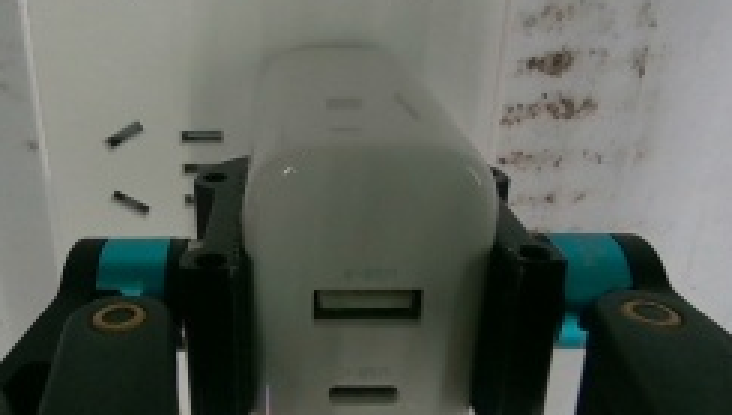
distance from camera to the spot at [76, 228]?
12.1 centimeters

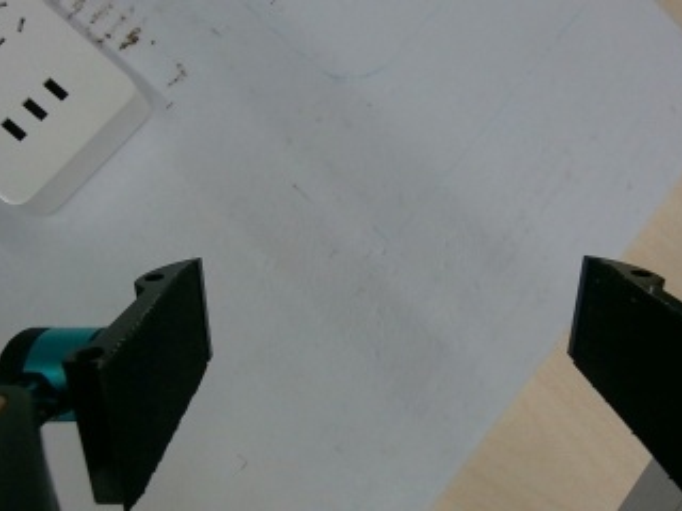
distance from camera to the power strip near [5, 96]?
22.4 centimeters

